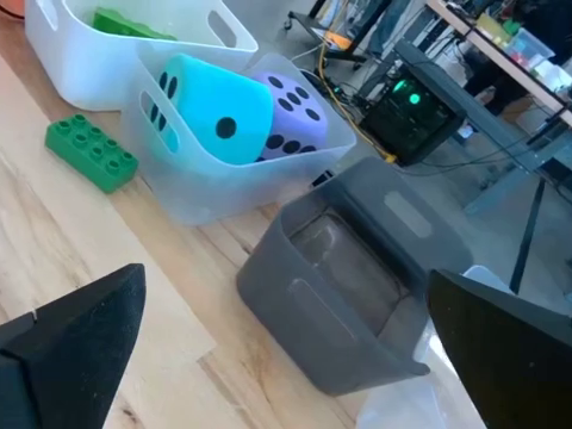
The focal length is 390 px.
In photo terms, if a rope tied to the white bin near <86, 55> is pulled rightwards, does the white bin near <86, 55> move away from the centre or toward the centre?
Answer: toward the centre
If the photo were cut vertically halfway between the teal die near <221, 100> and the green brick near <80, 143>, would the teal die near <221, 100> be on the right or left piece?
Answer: right
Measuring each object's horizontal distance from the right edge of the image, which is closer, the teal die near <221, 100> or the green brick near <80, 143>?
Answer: the teal die
